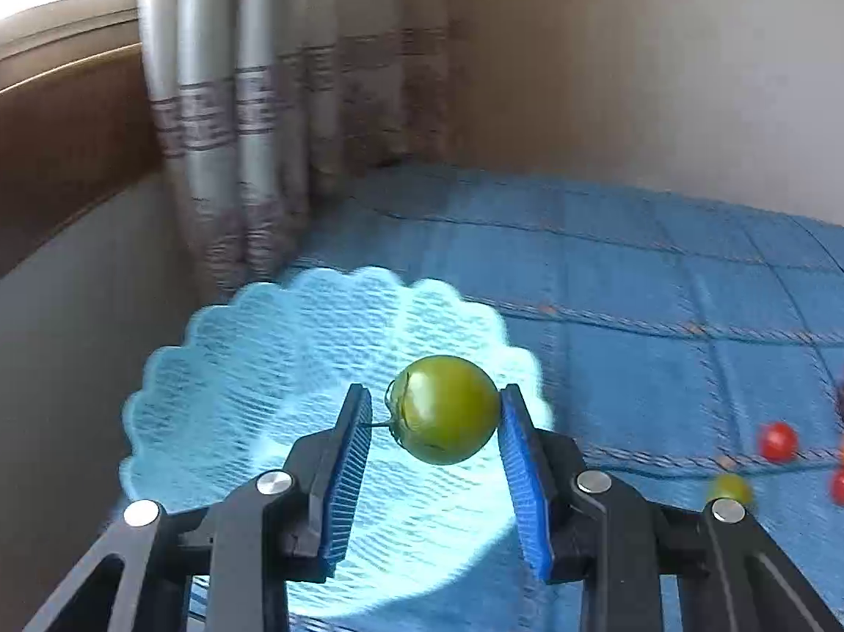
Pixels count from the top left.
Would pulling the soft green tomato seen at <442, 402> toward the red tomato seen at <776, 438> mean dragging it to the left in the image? no
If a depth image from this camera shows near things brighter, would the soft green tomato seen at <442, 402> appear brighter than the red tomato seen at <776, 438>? yes
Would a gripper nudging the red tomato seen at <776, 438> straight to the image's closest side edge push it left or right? right
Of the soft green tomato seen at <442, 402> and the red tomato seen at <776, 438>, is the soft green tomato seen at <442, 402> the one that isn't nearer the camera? no
